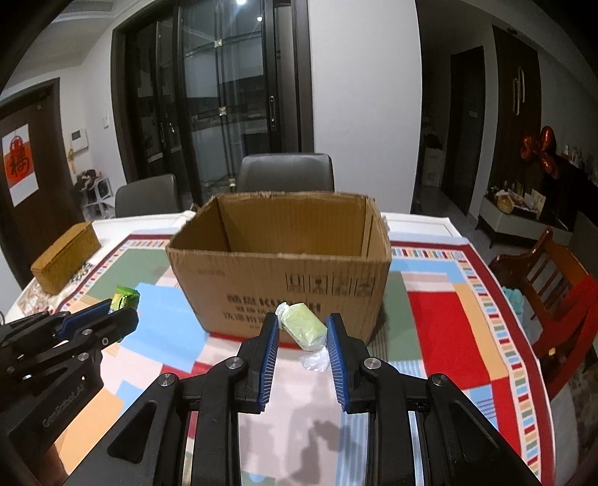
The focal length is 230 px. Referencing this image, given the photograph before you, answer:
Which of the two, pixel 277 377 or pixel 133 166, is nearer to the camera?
pixel 277 377

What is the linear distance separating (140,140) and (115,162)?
0.293 m

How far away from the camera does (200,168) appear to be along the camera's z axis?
57.86 inches

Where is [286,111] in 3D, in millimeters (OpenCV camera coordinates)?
(-96, -856, 1156)

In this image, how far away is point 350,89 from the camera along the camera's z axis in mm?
945

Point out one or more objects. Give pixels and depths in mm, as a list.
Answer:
- cardboard box [279,258]: 198 mm
- pale sweet [304,326]: 115 mm

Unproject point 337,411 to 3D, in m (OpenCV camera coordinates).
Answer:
(0.038, 0.170, 0.212)

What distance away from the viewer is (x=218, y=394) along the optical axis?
5.8 cm

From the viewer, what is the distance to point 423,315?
1.025 feet

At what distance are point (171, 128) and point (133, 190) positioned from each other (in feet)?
2.997

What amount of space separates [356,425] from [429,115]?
387.8 centimetres

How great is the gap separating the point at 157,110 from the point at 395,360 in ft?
6.455

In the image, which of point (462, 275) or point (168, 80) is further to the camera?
point (168, 80)

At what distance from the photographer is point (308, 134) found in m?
1.136

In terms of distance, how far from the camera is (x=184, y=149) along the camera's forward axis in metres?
1.348

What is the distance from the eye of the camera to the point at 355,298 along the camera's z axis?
216mm

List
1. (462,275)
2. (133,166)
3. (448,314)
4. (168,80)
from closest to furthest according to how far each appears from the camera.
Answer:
(448,314) → (462,275) → (168,80) → (133,166)

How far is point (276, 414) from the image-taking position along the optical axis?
211 mm
